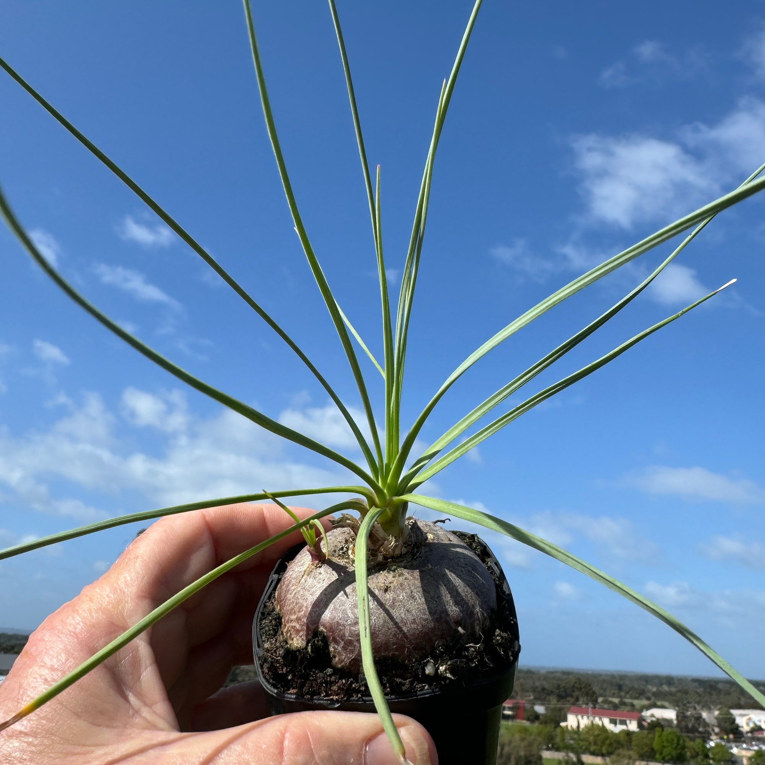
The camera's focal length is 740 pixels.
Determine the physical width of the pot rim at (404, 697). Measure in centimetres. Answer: 6.6 centimetres
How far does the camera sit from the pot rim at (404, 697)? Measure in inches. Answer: 6.8 inches
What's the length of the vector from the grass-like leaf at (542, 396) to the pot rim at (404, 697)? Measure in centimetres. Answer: 8.0 centimetres
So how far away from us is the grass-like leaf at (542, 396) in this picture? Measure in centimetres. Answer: 18.4 centimetres
